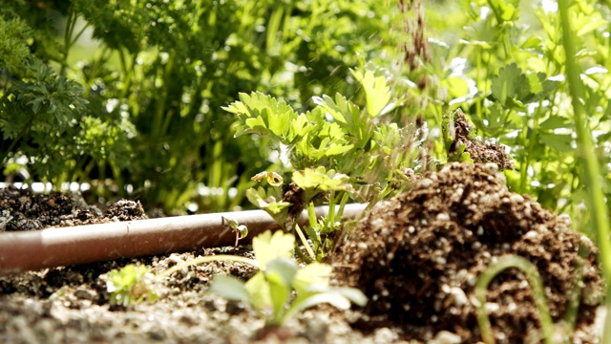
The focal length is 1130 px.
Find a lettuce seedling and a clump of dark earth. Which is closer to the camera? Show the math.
Lettuce seedling: pixel (284, 283), depth: about 65.5 cm
Clump of dark earth: pixel (477, 144), depth: about 83.9 cm
Comparison: 65.5 < 83.9
Closer to the camera: lettuce seedling
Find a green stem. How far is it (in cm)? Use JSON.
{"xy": [206, 261], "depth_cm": 79.0}
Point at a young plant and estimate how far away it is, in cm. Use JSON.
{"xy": [328, 154], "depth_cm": 80.3}
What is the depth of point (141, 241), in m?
0.814
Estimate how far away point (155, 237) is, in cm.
82.1
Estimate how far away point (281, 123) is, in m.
0.800
